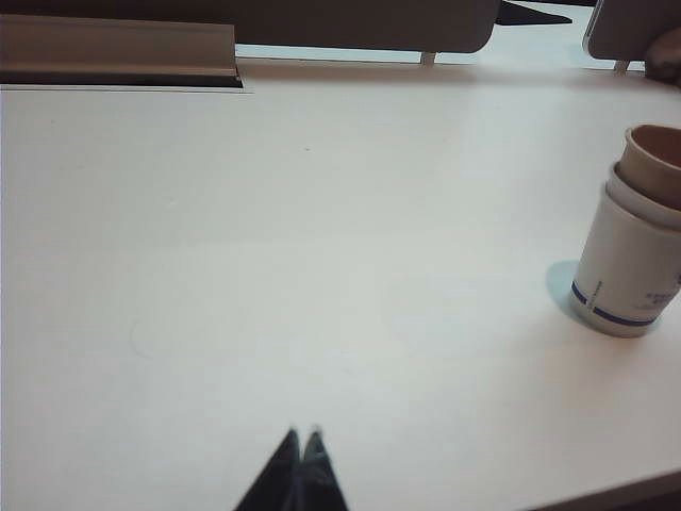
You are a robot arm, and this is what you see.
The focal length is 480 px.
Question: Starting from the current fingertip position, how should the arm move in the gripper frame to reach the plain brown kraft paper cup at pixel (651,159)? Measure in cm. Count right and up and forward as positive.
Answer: (16.6, 0.1, 18.4)

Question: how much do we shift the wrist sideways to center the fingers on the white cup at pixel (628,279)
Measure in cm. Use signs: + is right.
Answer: 17.4

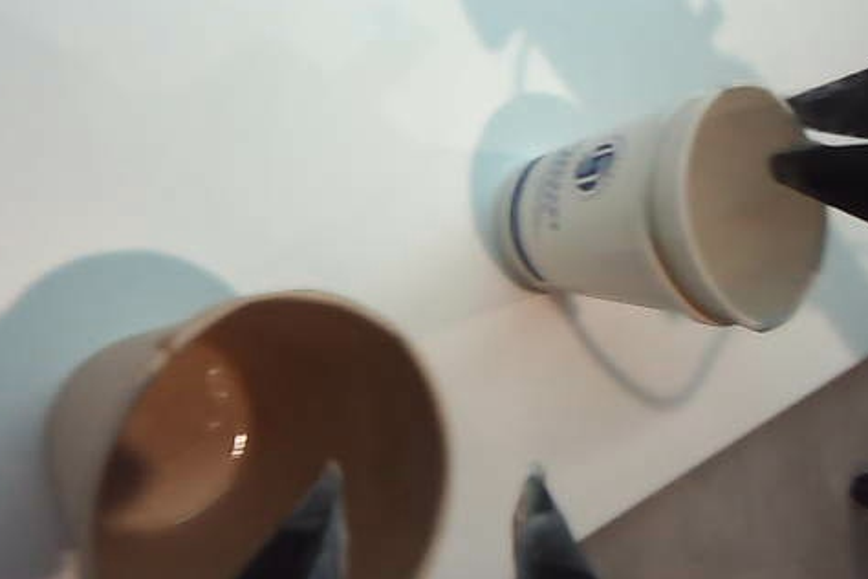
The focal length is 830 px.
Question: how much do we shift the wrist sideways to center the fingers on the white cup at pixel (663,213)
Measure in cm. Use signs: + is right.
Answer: 5.2

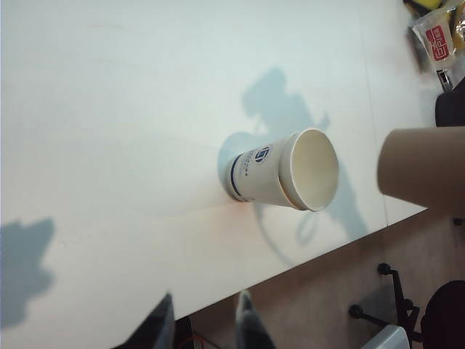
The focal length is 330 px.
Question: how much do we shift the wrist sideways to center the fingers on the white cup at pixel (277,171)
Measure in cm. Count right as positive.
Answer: 4.1

